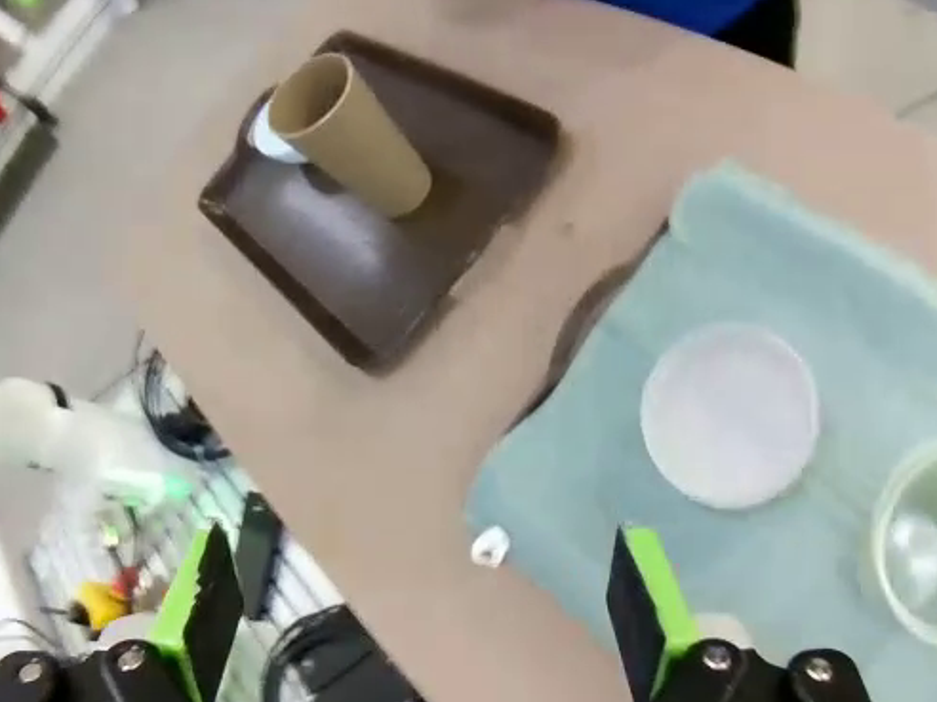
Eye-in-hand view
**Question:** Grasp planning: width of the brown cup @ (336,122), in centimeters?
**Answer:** 7.2 centimeters

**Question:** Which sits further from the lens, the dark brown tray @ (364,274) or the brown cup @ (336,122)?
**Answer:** the dark brown tray

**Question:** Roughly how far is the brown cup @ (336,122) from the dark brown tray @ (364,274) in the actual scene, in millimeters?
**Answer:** 172 millimeters

